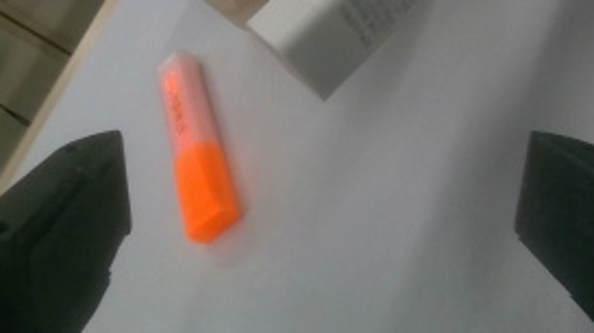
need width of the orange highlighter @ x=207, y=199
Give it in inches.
1 in
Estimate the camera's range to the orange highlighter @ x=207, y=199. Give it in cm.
20 cm
